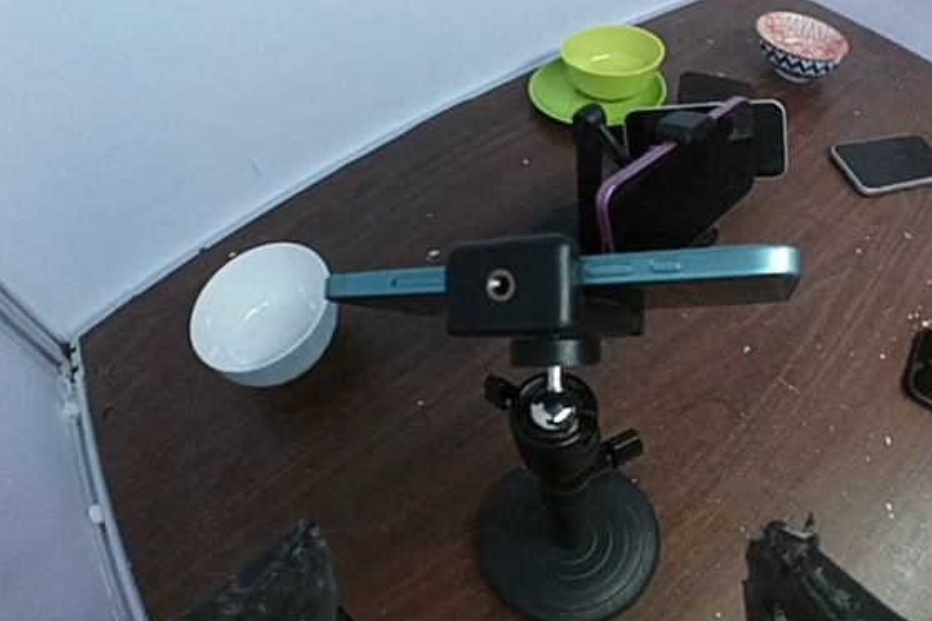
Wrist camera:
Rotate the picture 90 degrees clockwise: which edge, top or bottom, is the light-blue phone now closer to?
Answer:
Bottom
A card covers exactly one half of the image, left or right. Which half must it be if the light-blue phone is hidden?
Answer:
Right
